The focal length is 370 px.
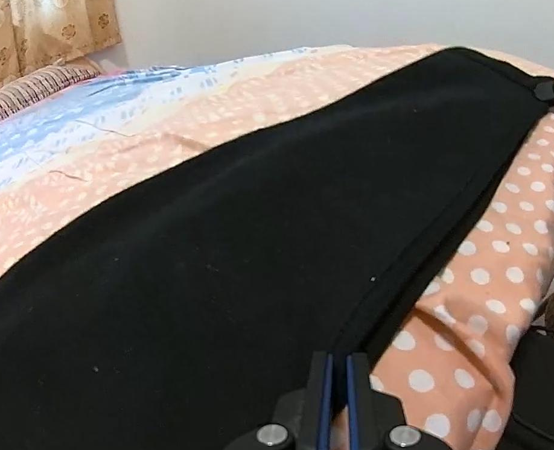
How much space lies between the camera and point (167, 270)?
6.69 inches

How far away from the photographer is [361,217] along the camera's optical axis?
0.633 ft

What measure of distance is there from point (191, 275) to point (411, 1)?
1.328 meters

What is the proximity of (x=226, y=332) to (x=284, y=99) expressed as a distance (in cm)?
31.7

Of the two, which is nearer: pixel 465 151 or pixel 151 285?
pixel 151 285

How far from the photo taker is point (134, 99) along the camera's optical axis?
2.119 feet

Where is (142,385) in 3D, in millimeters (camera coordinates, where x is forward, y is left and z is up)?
(129, 55, -60)

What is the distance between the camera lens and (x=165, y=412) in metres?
0.121

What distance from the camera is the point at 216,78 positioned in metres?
0.634

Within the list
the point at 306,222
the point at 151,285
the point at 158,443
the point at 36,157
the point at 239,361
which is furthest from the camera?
the point at 36,157

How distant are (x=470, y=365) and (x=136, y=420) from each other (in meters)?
0.140

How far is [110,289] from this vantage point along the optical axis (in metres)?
0.163

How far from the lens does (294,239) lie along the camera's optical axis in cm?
18.1

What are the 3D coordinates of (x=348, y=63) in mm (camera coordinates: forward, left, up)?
(511, -97, 244)

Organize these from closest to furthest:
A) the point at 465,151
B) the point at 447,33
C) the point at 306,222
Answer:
1. the point at 306,222
2. the point at 465,151
3. the point at 447,33

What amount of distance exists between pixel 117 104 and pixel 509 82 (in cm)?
64.4

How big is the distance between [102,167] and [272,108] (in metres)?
0.185

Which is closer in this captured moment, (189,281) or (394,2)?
(189,281)

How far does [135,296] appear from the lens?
0.160 metres

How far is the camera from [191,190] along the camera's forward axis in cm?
21.8

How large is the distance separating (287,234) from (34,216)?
9.79 inches

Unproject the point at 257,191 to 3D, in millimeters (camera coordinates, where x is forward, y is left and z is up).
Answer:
(208, 11, 19)

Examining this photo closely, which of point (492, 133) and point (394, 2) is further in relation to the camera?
point (394, 2)
